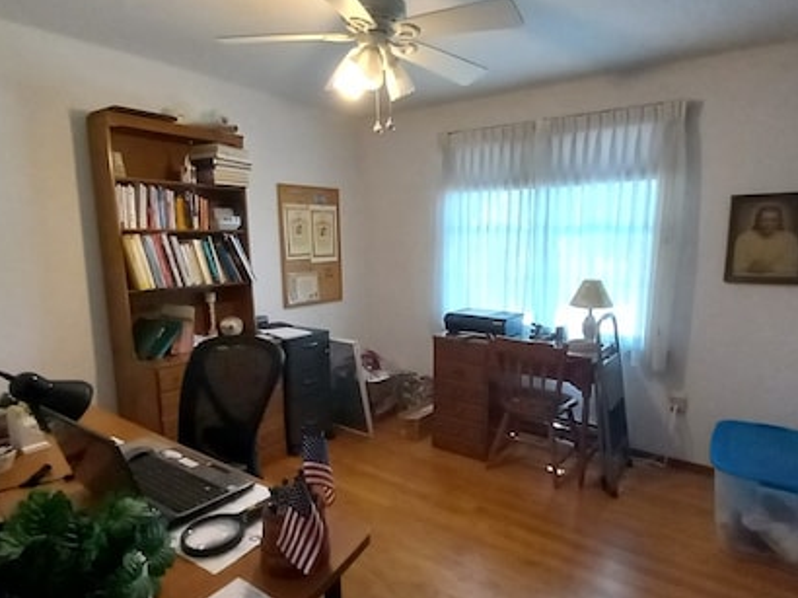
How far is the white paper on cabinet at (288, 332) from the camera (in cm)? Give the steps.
Opposite edges: (259, 332), (311, 332)
Real size ~ 34.4 cm
Apparent size = 311 - 259 = 52 px
Focal length ~ 480 px
Depth = focal length * real size / apparent size = 480 * 34.4 / 52 = 317.5 cm
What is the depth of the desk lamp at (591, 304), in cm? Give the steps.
Opposite edges: (576, 288), (597, 340)
Real size ~ 32.1 cm
Apparent size = sqrt((597 - 576)**2 + (340 - 288)**2) = 56 px
Depth = focal length * real size / apparent size = 480 * 32.1 / 56 = 275.1 cm
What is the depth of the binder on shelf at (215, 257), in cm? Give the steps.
Opposite edges: (210, 236), (223, 284)
Real size ~ 29.1 cm
Apparent size = sqrt((223 - 210)**2 + (284 - 236)**2) = 50 px
Depth = focal length * real size / apparent size = 480 * 29.1 / 50 = 279.4 cm
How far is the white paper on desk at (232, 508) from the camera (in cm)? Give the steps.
Opposite edges: (173, 545), (269, 490)
Real size ~ 24.3 cm
Apparent size = sqrt((269 - 173)**2 + (545 - 490)**2) = 111 px
Depth = focal length * real size / apparent size = 480 * 24.3 / 111 = 105.1 cm
